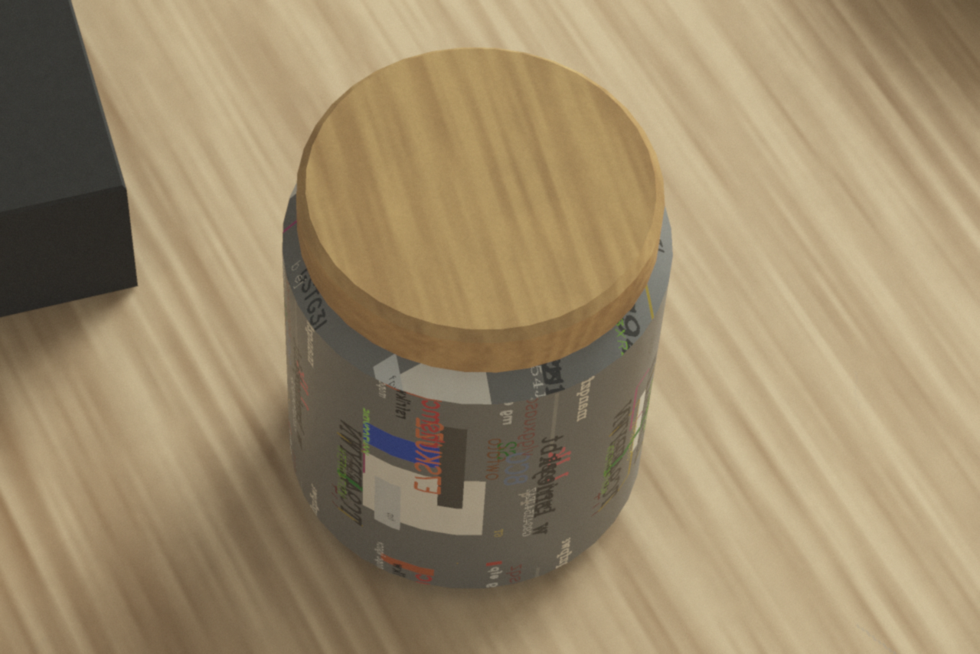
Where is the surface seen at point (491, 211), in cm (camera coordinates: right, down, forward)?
(0.0, -2.4, 58.1)

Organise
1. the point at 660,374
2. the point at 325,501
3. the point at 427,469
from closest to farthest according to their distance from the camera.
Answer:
the point at 427,469, the point at 325,501, the point at 660,374

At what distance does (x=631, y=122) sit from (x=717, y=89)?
0.482ft

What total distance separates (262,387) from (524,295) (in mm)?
129

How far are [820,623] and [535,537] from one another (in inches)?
2.88

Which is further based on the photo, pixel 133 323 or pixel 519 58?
pixel 133 323

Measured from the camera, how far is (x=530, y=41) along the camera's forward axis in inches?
29.32

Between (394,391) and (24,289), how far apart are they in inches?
5.52

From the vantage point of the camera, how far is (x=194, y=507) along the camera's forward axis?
660 millimetres

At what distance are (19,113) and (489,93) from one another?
0.444ft

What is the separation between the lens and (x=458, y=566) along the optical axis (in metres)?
0.635

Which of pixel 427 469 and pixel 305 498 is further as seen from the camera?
pixel 305 498

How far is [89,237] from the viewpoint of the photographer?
0.671 meters

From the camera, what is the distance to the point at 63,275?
681 mm

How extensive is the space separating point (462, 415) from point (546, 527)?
0.187ft

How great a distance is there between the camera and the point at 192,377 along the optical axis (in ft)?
2.232

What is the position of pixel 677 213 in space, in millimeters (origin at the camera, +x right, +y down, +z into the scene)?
(49, -29, 714)

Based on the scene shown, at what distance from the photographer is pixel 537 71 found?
1.976ft

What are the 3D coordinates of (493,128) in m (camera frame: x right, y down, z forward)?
(0.001, -0.043, 0.593)

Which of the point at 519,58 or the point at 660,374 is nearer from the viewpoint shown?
the point at 519,58

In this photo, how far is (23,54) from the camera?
0.681 meters

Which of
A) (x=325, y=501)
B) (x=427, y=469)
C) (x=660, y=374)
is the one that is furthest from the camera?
(x=660, y=374)

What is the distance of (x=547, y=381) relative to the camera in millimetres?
579
